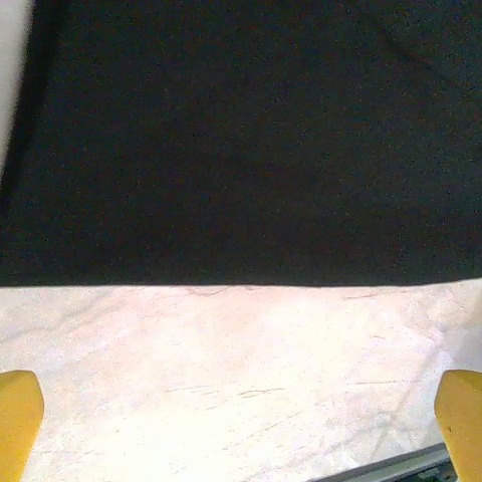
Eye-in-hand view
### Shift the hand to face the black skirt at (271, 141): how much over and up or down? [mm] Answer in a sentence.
Correction is 13 millimeters to the right and 42 millimeters up.

